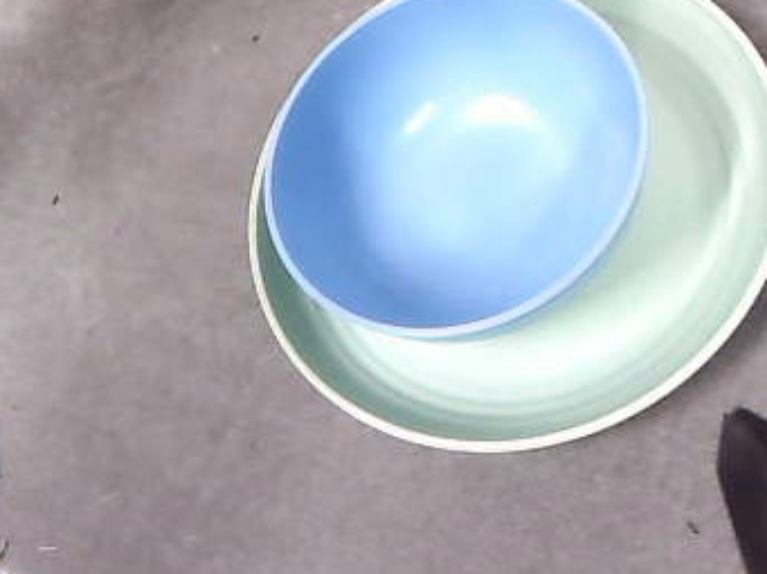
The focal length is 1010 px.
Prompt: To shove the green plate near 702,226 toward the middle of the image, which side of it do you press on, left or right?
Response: right

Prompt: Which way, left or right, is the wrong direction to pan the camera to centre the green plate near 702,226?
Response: left

